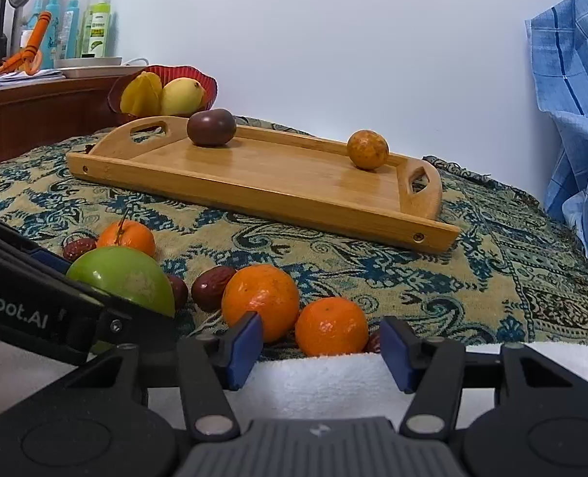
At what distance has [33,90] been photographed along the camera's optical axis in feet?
1.484

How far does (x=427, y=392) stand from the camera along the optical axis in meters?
0.066

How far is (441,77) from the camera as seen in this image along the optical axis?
2.202 feet

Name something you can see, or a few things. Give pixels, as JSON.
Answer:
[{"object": "larger orange", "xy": [260, 301]}, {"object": "white towel", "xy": [475, 405]}]

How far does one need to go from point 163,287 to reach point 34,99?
1.828 feet

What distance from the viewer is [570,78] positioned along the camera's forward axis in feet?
1.752

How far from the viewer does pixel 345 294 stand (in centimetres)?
22.1

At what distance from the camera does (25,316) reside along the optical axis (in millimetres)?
72

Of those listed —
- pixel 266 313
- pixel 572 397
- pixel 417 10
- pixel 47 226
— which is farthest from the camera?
pixel 417 10

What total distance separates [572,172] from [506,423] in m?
0.783

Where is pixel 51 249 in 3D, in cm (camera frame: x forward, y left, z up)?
(22.3, 17.8, -0.8)

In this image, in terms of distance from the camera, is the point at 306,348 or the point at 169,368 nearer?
the point at 169,368

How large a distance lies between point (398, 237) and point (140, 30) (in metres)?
0.912

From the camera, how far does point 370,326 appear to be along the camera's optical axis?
198mm

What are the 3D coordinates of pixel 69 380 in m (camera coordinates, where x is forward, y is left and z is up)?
(0.072, 0.056, -0.035)

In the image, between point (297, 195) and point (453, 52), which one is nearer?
point (297, 195)

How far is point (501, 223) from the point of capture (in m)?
0.377

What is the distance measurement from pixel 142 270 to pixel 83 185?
23.1cm
